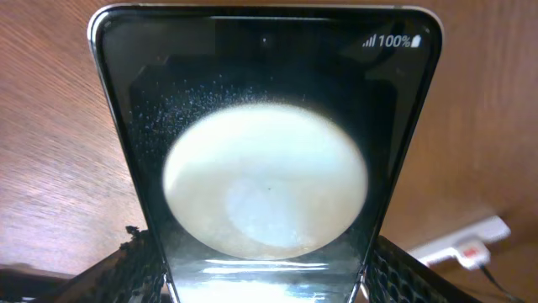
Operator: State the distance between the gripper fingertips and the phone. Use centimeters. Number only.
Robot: 5.7
